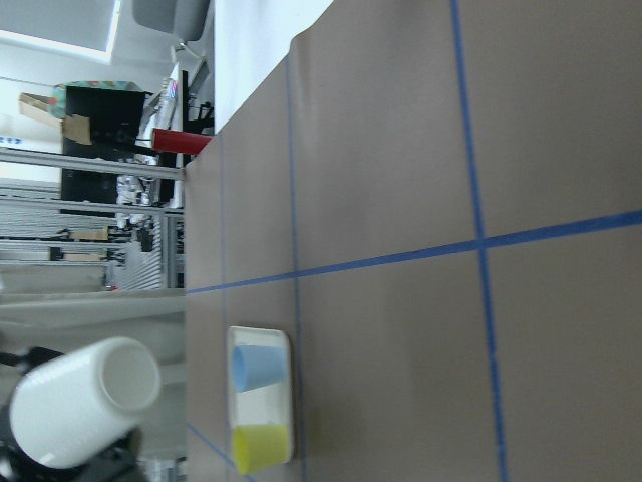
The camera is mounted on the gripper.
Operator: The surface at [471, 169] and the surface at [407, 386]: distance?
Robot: 0.248 m.
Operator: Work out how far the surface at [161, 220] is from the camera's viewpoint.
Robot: 2.067 m.
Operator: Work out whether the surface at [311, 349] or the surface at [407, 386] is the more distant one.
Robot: The surface at [311, 349].
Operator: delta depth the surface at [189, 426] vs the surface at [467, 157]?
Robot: 0.924 m.
